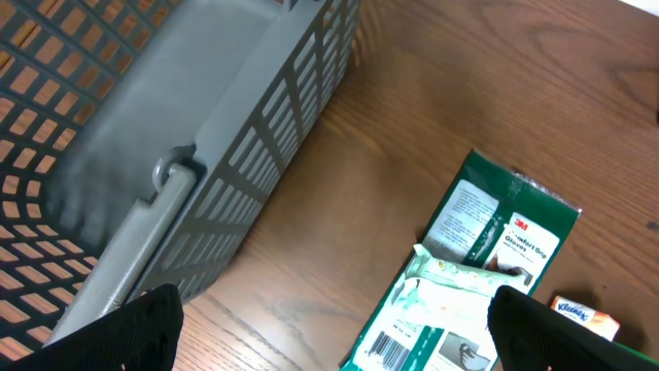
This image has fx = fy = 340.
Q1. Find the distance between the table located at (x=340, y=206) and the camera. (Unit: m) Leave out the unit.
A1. 0.402

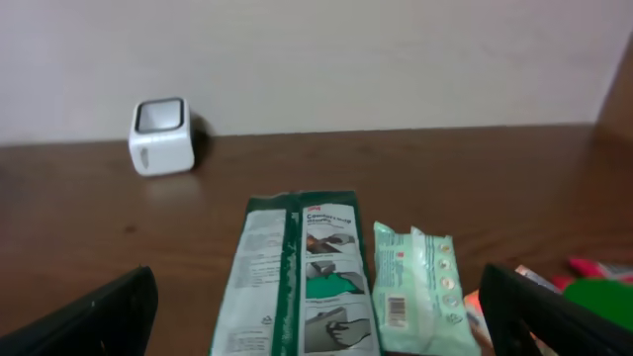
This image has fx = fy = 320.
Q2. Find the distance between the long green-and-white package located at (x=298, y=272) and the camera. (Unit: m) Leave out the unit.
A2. 0.297

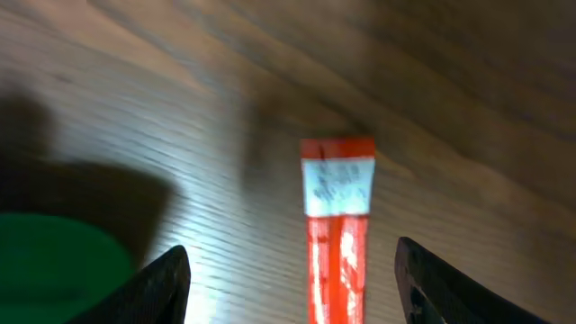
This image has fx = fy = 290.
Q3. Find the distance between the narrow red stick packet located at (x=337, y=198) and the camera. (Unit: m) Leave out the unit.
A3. 0.132

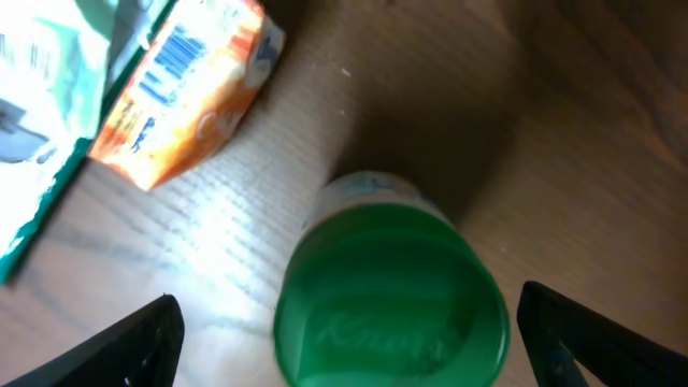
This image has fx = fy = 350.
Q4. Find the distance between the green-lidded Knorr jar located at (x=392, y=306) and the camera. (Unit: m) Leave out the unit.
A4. 0.092

